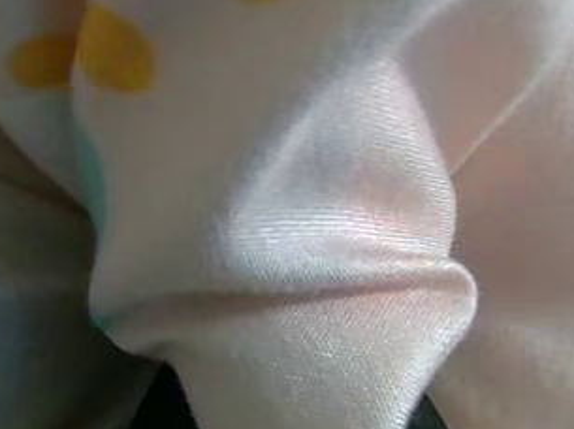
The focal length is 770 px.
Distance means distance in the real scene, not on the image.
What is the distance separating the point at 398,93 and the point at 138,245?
0.080 ft

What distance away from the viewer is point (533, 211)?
87 millimetres

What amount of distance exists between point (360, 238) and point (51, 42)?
31 millimetres

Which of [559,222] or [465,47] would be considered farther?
[559,222]

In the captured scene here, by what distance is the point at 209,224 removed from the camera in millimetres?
60

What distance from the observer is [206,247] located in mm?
61

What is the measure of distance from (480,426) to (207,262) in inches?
1.72

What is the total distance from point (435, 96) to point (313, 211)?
0.02 m

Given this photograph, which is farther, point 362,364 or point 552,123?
point 552,123

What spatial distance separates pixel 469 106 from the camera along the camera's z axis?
0.238ft

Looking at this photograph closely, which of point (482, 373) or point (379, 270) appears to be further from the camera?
point (482, 373)

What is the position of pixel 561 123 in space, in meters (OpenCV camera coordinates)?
(0.028, -0.010, 0.085)

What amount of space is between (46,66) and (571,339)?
0.207ft

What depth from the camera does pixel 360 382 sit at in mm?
63

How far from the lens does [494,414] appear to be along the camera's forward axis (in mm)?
89

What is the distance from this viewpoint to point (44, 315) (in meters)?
0.08

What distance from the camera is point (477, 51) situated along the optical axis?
0.222 ft

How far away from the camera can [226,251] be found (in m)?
0.06

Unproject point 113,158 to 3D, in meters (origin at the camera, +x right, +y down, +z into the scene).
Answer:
(-0.014, -0.005, 0.063)

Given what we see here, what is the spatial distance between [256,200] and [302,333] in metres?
0.01

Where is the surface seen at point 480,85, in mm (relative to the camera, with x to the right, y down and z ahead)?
(17, -11, 71)
